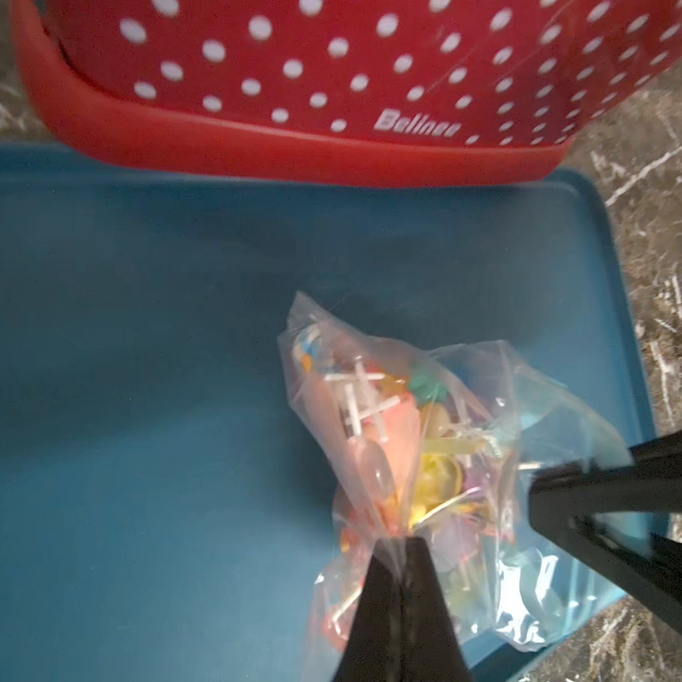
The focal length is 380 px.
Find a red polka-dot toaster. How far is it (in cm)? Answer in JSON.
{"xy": [330, 66], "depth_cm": 12.7}
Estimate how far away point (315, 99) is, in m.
0.140
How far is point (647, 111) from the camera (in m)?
0.359
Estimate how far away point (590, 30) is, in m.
0.137
